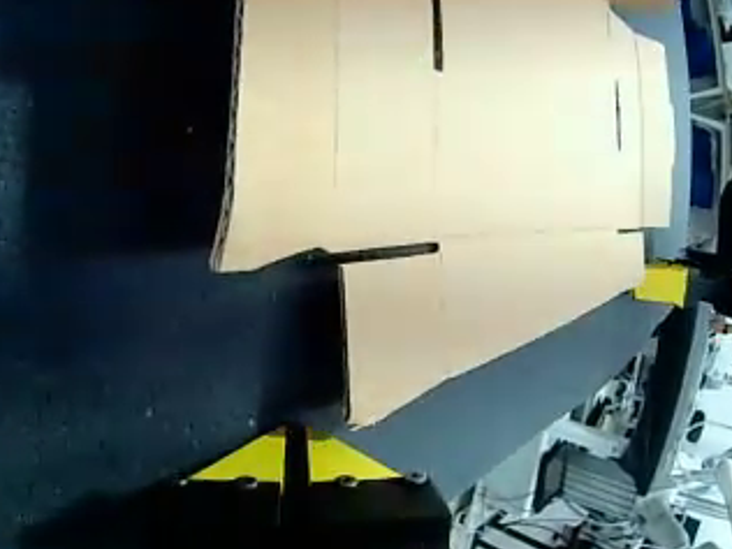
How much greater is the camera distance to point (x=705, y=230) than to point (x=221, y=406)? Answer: 3.463 meters
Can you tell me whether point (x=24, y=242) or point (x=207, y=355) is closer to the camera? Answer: Point (x=24, y=242)
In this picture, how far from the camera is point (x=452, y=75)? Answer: 0.125 meters
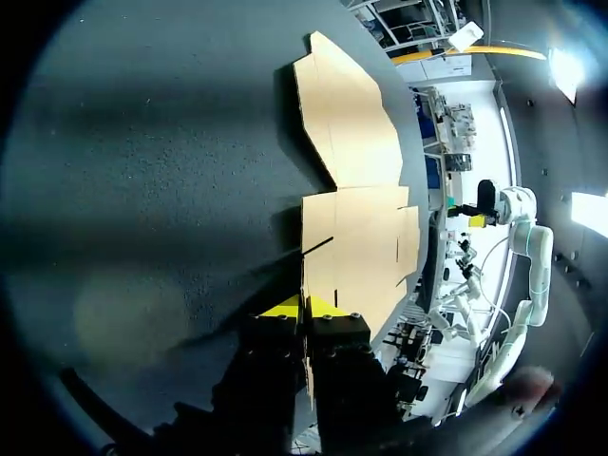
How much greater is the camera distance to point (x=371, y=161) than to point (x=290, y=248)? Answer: 0.095 meters
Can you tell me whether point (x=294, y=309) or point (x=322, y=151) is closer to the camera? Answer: Point (x=294, y=309)
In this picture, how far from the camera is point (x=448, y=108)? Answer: 3.184 meters
